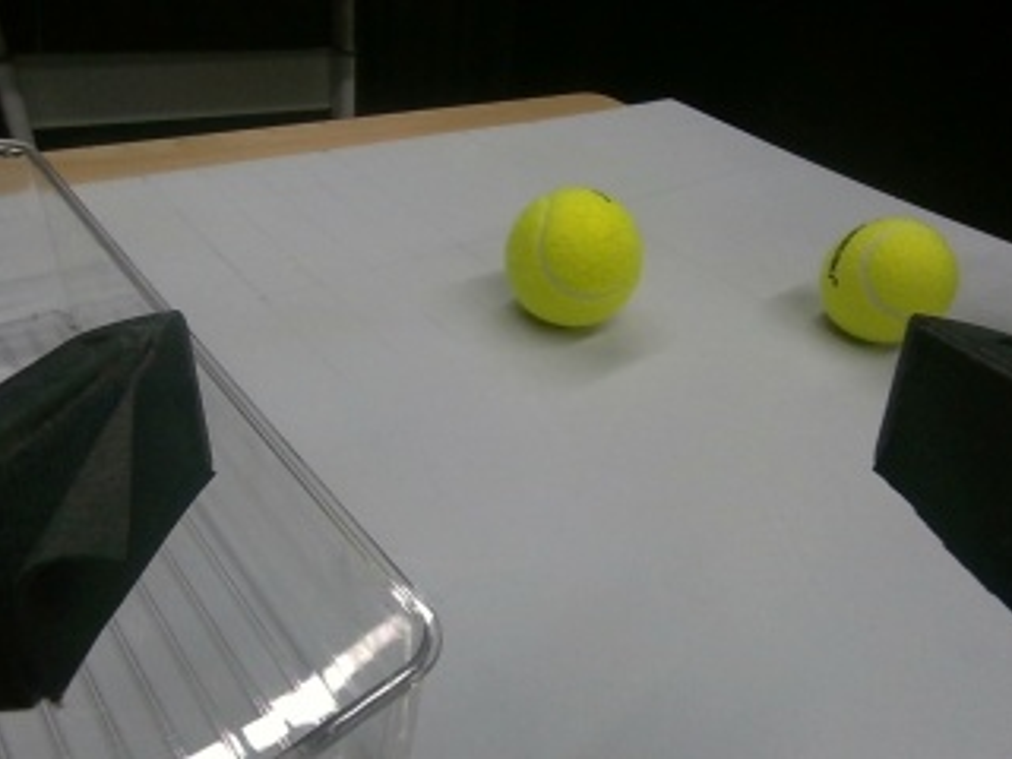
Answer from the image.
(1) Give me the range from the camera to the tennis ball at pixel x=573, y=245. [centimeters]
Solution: 30.5
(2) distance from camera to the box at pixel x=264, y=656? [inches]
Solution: 7.4
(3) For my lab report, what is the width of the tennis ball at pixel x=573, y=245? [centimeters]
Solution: 6.1
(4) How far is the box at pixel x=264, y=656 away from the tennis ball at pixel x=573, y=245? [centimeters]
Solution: 20.3
